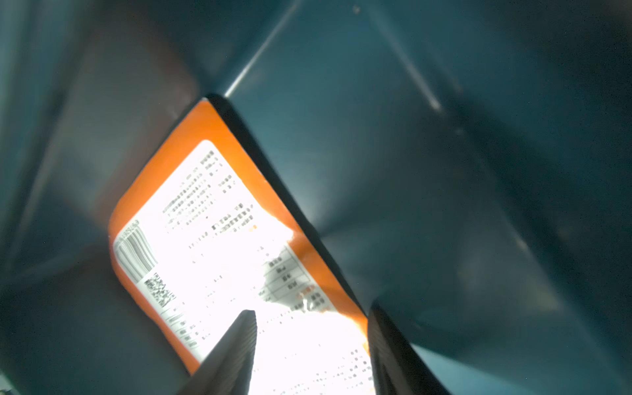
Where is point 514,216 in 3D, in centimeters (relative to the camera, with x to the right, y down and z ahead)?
(6.7, 0.7, 7.3)

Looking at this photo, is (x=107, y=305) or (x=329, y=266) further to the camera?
(x=107, y=305)

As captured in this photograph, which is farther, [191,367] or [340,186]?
[191,367]

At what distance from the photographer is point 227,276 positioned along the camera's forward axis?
4.31 inches

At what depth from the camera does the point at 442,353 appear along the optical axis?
9.2 centimetres

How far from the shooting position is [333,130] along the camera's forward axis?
3.30 inches

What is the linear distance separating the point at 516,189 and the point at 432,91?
1.57 inches

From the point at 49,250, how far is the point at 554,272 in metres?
0.206

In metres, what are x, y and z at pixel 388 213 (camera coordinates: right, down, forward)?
(0.030, 0.007, 0.086)

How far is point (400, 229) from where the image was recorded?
0.086 metres

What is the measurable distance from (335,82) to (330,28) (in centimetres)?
1.6

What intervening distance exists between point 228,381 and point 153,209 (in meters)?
0.084

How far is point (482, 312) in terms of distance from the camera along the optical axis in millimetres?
83

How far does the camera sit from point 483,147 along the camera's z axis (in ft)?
0.235

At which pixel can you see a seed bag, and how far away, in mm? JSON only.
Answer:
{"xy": [211, 222], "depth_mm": 104}

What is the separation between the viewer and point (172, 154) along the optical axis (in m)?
0.099

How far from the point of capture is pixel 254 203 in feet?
0.318

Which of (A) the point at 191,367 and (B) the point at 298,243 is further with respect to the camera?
(A) the point at 191,367
